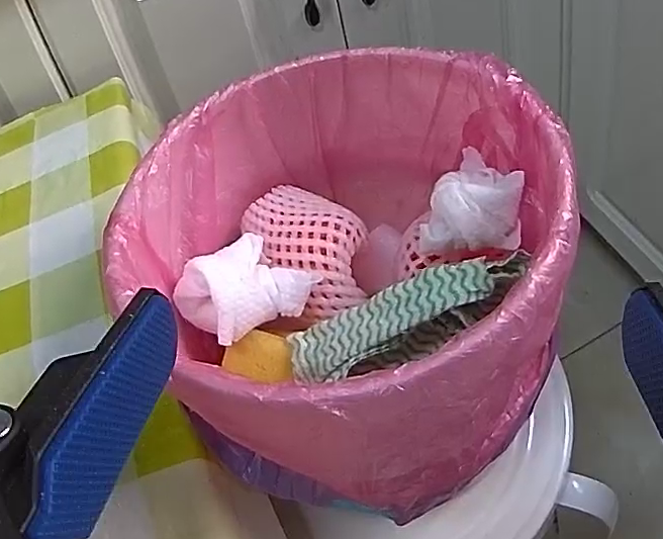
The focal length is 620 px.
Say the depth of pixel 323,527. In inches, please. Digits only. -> 15.8
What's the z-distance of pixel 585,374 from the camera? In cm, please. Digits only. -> 89.9
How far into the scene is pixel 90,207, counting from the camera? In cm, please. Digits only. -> 44.6
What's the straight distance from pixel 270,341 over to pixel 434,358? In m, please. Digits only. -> 0.146
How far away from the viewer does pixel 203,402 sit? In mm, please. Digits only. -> 257
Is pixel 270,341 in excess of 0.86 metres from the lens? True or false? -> false
